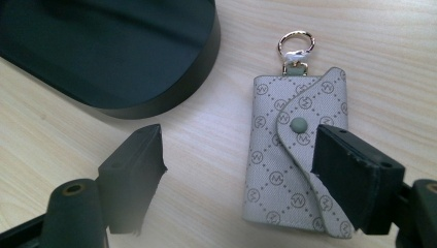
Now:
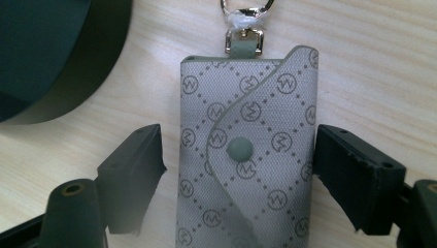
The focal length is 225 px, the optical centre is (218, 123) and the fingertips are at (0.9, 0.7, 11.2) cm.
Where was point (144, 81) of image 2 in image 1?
[223, 93]
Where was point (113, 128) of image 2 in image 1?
[197, 124]
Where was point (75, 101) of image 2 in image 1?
[172, 105]
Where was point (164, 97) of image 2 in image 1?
[236, 104]
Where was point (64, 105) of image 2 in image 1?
[163, 107]
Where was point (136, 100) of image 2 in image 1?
[216, 106]
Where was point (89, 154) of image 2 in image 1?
[175, 142]
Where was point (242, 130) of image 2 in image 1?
[300, 114]
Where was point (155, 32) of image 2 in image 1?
[232, 64]
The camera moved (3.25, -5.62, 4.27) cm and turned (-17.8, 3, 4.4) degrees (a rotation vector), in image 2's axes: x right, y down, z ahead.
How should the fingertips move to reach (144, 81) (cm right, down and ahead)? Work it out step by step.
In image 1: (223, 93)
Lens distortion: small
Without the rotation = (223, 93) rotated by (17.8, -3, -4.4) degrees = (206, 16)
Shift in y = 16 - 81 = -65 px
Pixels from centre = 16 - 123 = -107 px
Depth = (focal length * move down - pixels from centre * move ahead) / shift = (225 * (-5.62) - (-107) * 4.27) / (-65) = (-1264.5 - (-456.89)) / (-65) = -807.61 / (-65) = 12.4 cm
Right of the camera = (x - centre x) * depth / focal length = (144 - 218) * 12.4 / 225 = -4.1 cm
Down from the camera = (y - centre y) * depth / focal length = (81 - 123) * 12.4 / 225 = -2.3 cm
Offset = (right, down, depth) - fingertips = (-4.1, -2.3, 12.4) - (0.9, 0.7, 11.2) = (-5.0, -3.0, 1.2) cm
Would the fingertips close on that exact spot? no
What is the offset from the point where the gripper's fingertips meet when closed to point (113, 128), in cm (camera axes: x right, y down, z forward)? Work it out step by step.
In image 1: (197, 124)
Lens distortion: small
Without the rotation = (197, 124) rotated by (17.8, -3, -4.4) degrees = (181, 54)
Shift in y = 54 - 128 = -74 px
Pixels from centre = 54 - 123 = -69 px
Depth = (focal length * move down - pixels from centre * move ahead) / shift = (225 * (-5.62) - (-69) * 4.27) / (-74) = (-1264.5 - (-294.63)) / (-74) = -969.87 / (-74) = 13.1 cm
Right of the camera = (x - centre x) * depth / focal length = (113 - 218) * 13.1 / 225 = -6.1 cm
Down from the camera = (y - centre y) * depth / focal length = (128 - 123) * 13.1 / 225 = 0.3 cm
Offset = (right, down, depth) - fingertips = (-6.1, 0.3, 13.1) - (0.9, 0.7, 11.2) = (-7.0, -0.4, 1.9) cm
Would the fingertips close on that exact spot? no
